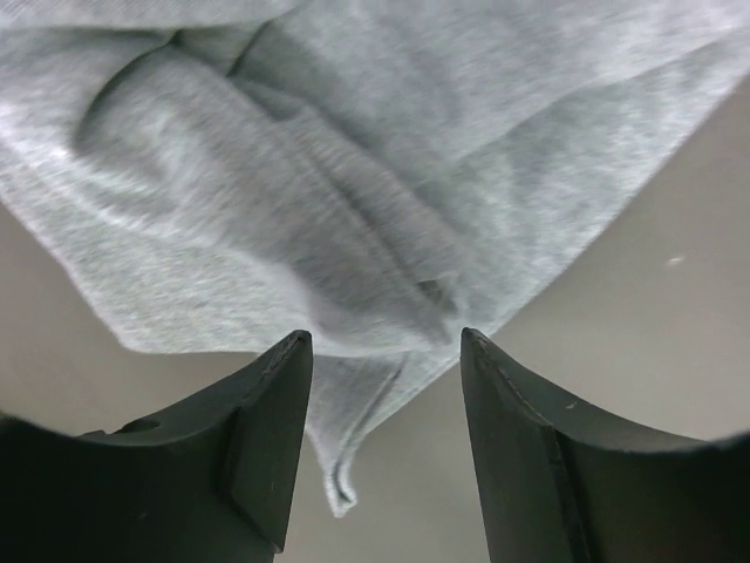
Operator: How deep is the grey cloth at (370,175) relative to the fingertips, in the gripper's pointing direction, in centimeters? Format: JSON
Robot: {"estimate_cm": 2.6}
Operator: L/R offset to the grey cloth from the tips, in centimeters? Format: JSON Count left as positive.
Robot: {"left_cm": 0.4}
